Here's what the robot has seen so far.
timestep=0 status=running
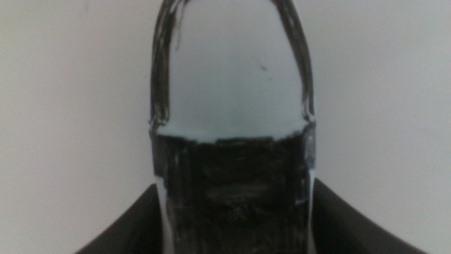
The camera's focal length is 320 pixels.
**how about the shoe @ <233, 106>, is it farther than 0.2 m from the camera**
no

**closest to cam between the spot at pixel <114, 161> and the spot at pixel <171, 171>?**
the spot at pixel <171, 171>

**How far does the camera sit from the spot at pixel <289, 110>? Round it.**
approx. 0.09 m

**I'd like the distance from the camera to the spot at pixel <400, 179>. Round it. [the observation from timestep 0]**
approx. 0.14 m

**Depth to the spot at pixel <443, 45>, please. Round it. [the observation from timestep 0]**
approx. 0.14 m

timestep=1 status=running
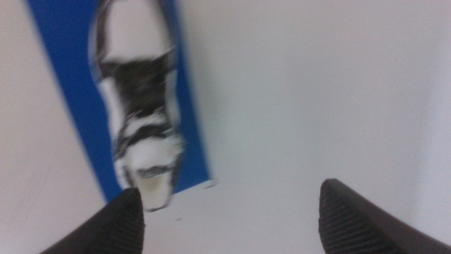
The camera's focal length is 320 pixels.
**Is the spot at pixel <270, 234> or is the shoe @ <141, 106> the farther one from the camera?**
the spot at pixel <270, 234>

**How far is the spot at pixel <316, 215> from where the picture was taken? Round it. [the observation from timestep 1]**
approx. 0.40 m

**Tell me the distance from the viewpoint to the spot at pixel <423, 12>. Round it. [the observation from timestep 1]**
approx. 0.33 m

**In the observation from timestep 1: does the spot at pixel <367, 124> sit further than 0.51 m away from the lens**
no

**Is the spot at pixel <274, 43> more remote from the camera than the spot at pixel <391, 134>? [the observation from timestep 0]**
no

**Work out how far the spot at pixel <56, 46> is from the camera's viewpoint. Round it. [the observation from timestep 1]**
approx. 0.23 m

